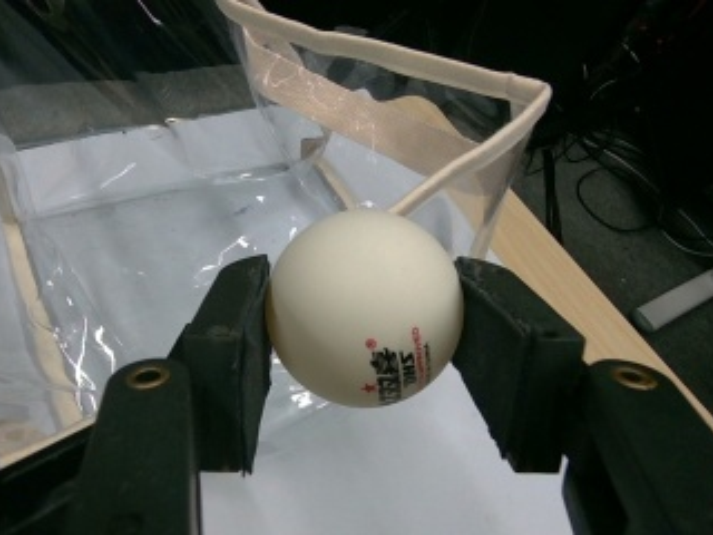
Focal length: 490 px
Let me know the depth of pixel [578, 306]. 44.5 centimeters from the camera.
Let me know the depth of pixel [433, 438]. 31.6 centimeters from the camera.
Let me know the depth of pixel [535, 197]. 151.2 centimeters from the camera.
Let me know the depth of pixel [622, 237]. 150.4 centimeters from the camera.
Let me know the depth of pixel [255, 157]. 41.0 centimeters from the camera.
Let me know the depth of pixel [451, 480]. 30.4 centimeters from the camera.
